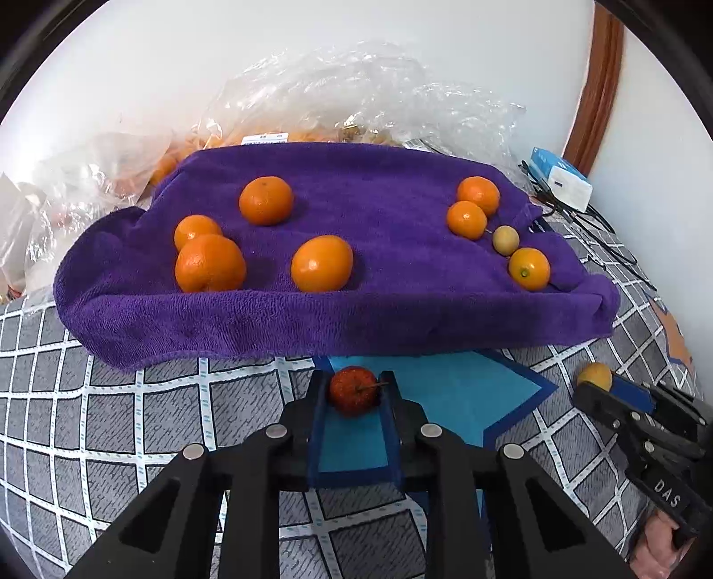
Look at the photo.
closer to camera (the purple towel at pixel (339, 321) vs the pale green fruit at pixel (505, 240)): The purple towel
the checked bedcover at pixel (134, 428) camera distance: 9.5 cm
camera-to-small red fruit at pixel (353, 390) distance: 10.7 cm
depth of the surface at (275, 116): 26.1 cm
